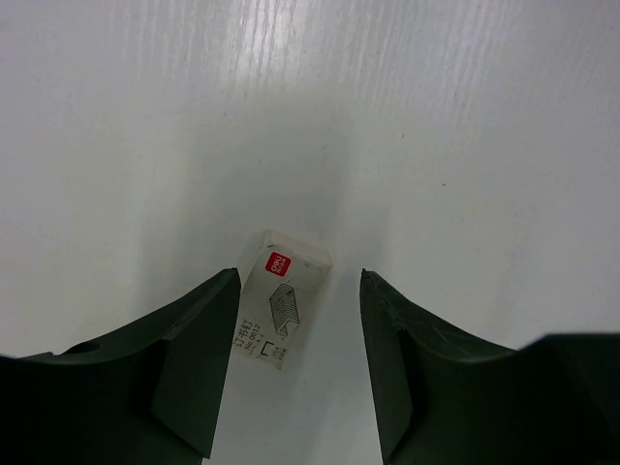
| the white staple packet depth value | 15.4 centimeters. |
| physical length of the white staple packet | 5.5 centimeters. |
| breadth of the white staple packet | 3.0 centimeters. |
